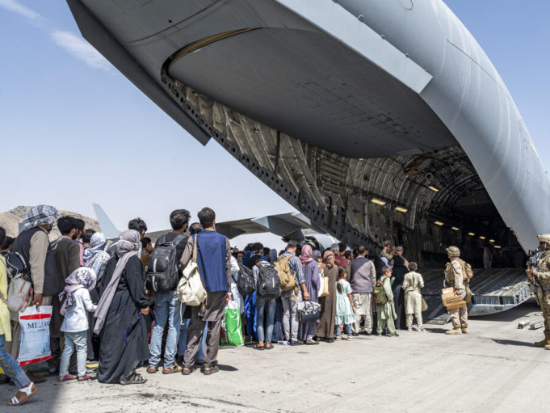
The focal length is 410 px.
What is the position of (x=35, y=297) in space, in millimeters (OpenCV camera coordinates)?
(-2369, 901, 4039)

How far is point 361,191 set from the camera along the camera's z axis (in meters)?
15.1

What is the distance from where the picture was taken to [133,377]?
4.20m

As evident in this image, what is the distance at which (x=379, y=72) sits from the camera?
8.60 metres

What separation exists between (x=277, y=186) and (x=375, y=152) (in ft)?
13.9

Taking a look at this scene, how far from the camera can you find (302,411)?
11.0 ft

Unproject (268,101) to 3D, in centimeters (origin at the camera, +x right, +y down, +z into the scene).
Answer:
(-16, -263, 1033)

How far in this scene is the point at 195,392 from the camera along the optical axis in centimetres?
384

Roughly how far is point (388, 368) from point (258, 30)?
5949 mm

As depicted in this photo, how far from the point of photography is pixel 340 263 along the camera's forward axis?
8.96 metres

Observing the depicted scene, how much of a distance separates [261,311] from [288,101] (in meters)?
5.75

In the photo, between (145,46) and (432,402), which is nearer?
(432,402)

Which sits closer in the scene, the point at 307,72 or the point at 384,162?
the point at 307,72

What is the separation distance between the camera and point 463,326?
29.1 feet

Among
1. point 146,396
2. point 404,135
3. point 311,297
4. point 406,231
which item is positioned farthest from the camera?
point 406,231

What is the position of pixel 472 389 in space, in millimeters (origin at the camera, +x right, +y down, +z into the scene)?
(2005, 1851, 4222)

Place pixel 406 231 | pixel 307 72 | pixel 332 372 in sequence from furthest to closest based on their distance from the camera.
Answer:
pixel 406 231 → pixel 307 72 → pixel 332 372

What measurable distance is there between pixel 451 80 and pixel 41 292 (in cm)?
784

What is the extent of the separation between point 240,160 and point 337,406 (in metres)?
7.73

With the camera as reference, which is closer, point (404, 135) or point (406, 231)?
point (404, 135)

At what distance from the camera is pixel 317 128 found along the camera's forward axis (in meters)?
11.9

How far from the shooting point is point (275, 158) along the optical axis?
1195 centimetres

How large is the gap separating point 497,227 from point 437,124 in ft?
65.6
